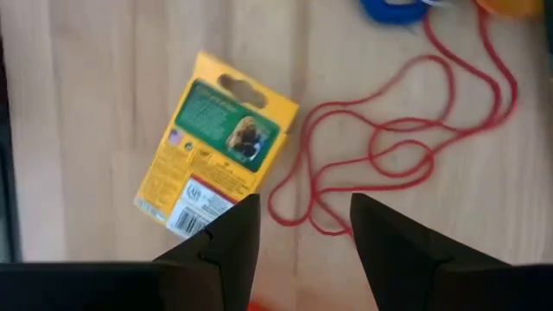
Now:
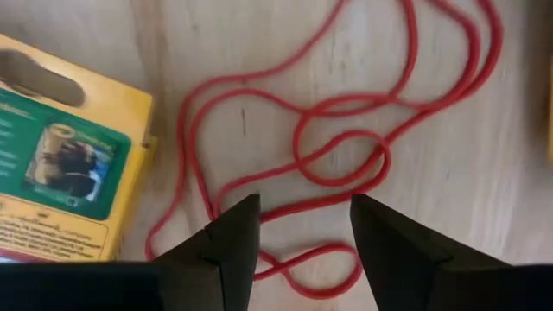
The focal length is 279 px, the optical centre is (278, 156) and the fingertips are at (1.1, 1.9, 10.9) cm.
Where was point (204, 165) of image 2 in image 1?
[312, 152]
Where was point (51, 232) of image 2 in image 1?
[227, 174]
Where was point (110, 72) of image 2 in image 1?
[281, 93]
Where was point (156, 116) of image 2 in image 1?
[295, 118]
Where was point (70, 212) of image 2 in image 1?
[240, 164]
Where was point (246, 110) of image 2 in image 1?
[342, 122]
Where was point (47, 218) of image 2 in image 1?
[228, 166]
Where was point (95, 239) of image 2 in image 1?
[247, 183]
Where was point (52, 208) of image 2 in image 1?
[232, 161]
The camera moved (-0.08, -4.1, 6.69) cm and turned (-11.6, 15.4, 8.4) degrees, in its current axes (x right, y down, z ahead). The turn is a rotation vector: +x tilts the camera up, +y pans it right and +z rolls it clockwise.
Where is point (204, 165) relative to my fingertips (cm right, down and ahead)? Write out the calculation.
Match in image 1: (312, 152)
Lens distortion: small
With the camera's turn undone = (312, 152) rotated by (11.6, -15.4, -8.4) degrees = (231, 95)
Shift in y = 95 − 165 = -70 px
Pixels from centre = 95 − 156 = -61 px
Depth = (focal length × move down − pixels from centre × move ahead) ÷ shift = (279 × (-4.1) − (-61) × 6.69) ÷ (-70) = (-1143.9 − (-408.09)) ÷ (-70) = -735.81 ÷ (-70) = 10.5 cm
Right of the camera = (x − centre x) × depth ÷ focal length = (204 − 278) × 10.5 ÷ 279 = -2.8 cm
Down from the camera = (y − centre y) × depth ÷ focal length = (165 − 156) × 10.5 ÷ 279 = 0.3 cm
Offset = (right, down, depth) − fingertips = (-2.8, 0.3, 10.5) − (1.1, 1.9, 10.9) = (-3.9, -1.6, -0.4) cm
Is that point where the fingertips would close? maybe
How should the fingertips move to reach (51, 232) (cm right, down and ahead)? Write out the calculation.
Match in image 1: (227, 174)
Lens distortion: small
With the camera's turn undone = (227, 174) rotated by (11.6, -15.4, -8.4) degrees = (142, 130)
Shift in y = 130 − 232 = -102 px
Pixels from centre = 130 − 156 = -26 px
Depth = (focal length × move down − pixels from centre × move ahead) ÷ shift = (279 × (-4.1) − (-26) × 6.69) ÷ (-102) = (-1143.9 − (-173.94)) ÷ (-102) = -969.96 ÷ (-102) = 9.5 cm
Right of the camera = (x − centre x) × depth ÷ focal length = (51 − 278) × 9.5 ÷ 279 = -7.7 cm
Down from the camera = (y − centre y) × depth ÷ focal length = (232 − 156) × 9.5 ÷ 279 = 2.6 cm
Offset = (right, down, depth) − fingertips = (-7.7, 2.6, 9.5) − (1.1, 1.9, 10.9) = (-8.8, 0.7, -1.4) cm
Is that point where the fingertips would close? no
